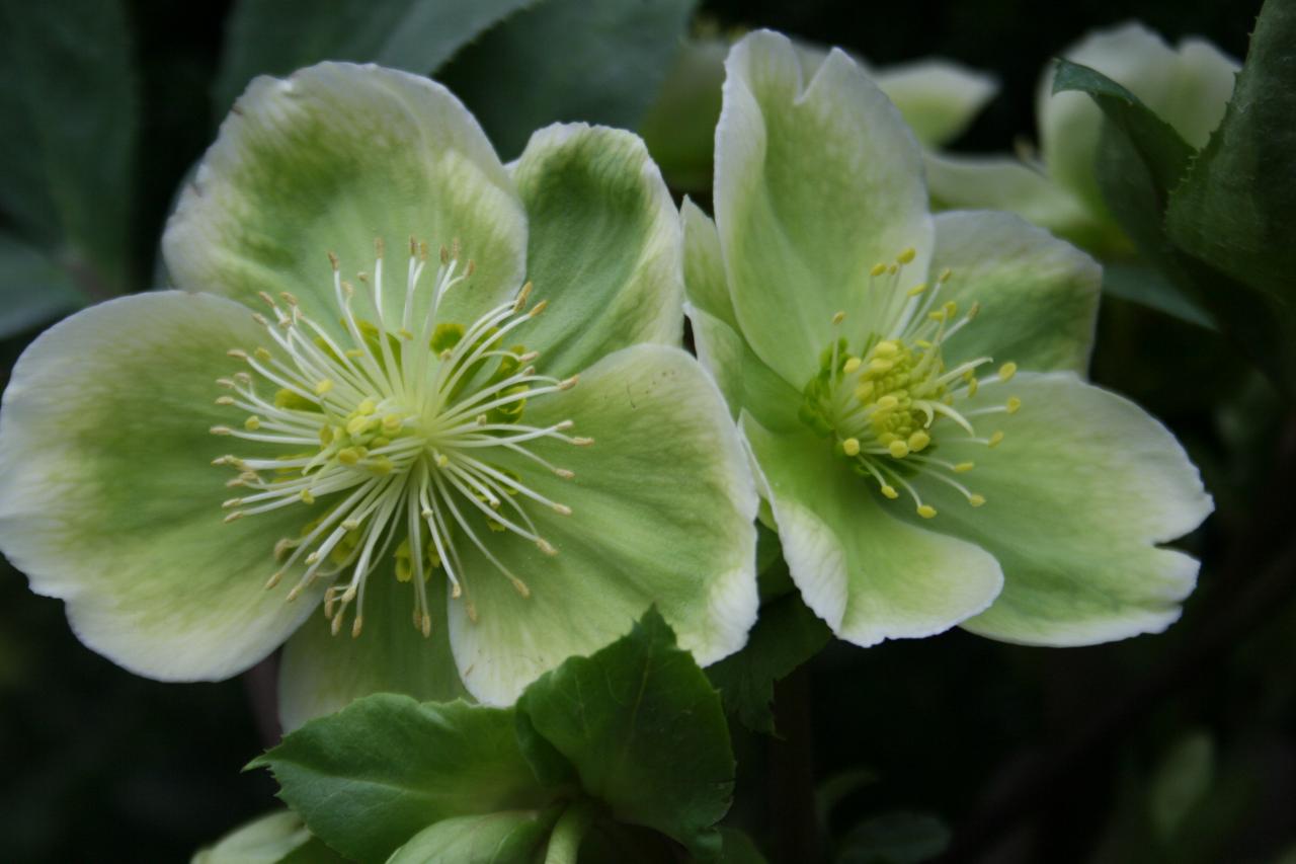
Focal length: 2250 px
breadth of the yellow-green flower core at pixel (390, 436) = 3.2cm
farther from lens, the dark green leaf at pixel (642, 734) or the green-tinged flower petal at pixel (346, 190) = the green-tinged flower petal
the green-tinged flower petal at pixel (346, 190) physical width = 2.8cm
